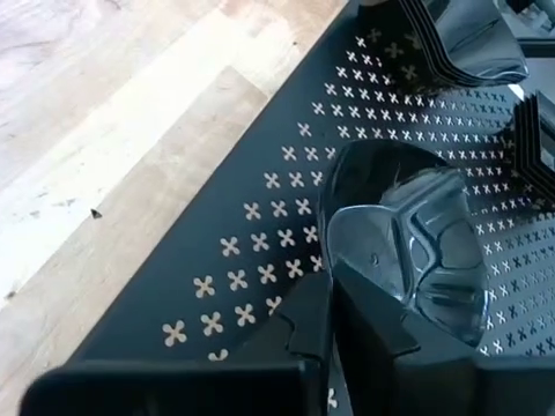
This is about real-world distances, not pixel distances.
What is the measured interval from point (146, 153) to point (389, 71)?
18.2cm

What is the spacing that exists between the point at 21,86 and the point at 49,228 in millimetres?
103

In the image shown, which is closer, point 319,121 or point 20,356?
point 319,121

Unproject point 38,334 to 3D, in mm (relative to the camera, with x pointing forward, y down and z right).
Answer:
(213, 71, -134)

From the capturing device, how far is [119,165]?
272mm

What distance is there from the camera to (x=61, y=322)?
221 millimetres

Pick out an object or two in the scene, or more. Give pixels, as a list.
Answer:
- rounded plate (416, 260)

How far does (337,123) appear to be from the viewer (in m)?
0.173

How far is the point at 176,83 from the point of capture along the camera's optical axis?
1.052 ft

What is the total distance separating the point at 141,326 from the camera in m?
0.106

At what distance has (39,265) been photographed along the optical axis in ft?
0.741

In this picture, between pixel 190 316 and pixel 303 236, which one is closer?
pixel 190 316

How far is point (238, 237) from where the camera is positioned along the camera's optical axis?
0.129m

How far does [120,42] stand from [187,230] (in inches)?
10.03

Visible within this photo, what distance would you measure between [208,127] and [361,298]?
267mm

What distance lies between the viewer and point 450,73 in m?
0.170

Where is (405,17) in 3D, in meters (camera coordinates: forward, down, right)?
(0.177, -0.091, 0.061)

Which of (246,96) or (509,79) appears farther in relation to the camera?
(246,96)
